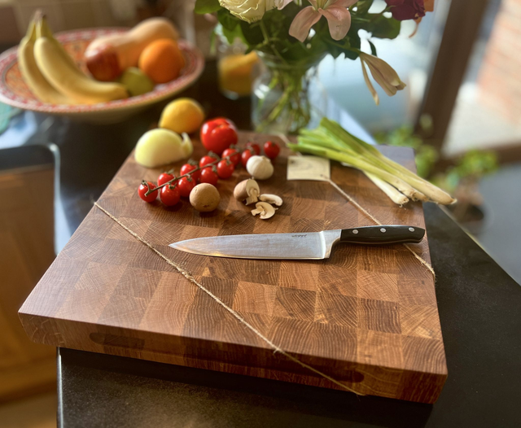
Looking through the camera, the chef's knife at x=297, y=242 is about 86.9 centimetres away.
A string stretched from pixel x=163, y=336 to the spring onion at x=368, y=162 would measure 43.7 centimetres.
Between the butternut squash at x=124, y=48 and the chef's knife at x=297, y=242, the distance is 56.9 centimetres.
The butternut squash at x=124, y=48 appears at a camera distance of 119.5 centimetres.
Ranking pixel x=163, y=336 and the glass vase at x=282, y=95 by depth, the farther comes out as the glass vase at x=282, y=95.
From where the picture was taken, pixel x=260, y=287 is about 82.3 centimetres away.
